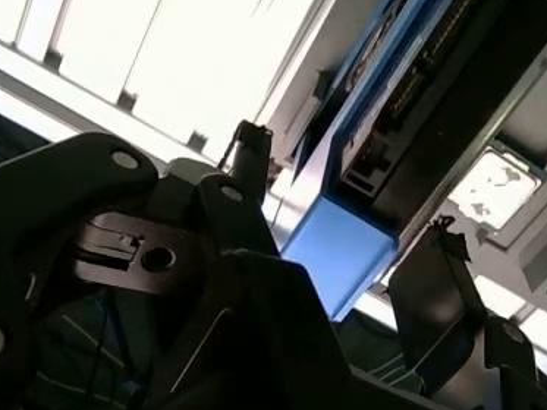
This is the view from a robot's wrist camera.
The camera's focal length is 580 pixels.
<question>the camera and pixel 420,271 more than 10 inches apart?</question>
<answer>no</answer>
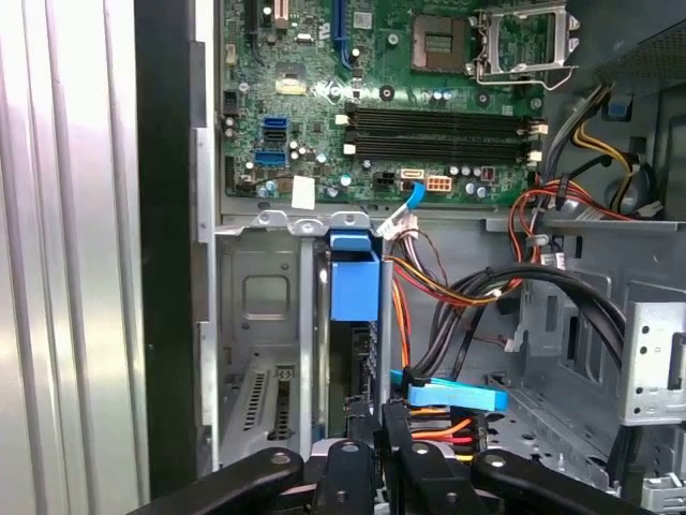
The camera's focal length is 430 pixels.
<question>the camera and pixel 647,445 more than 20 inches apart?</question>
<answer>no</answer>
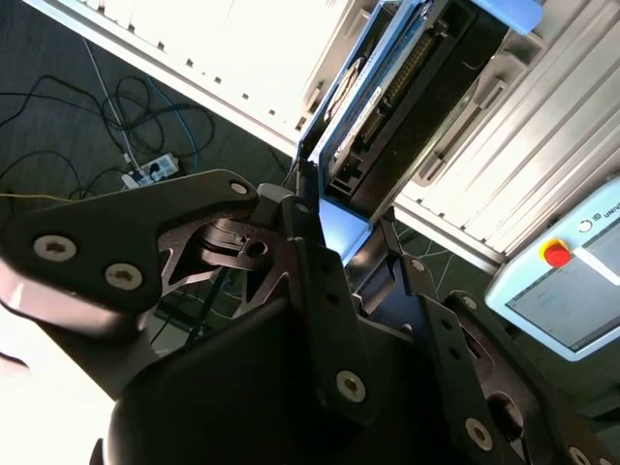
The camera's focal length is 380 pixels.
<question>the camera and pixel 549,94 more than 30 inches apart?</question>
<answer>no</answer>
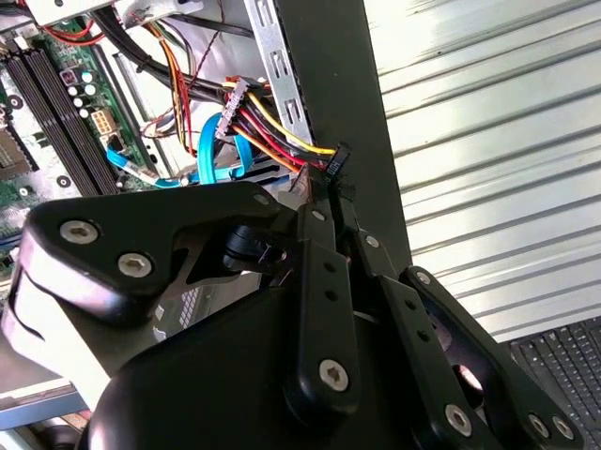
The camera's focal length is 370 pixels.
<question>the camera and pixel 408,307 more than 1.7 inches apart?</question>
<answer>yes</answer>
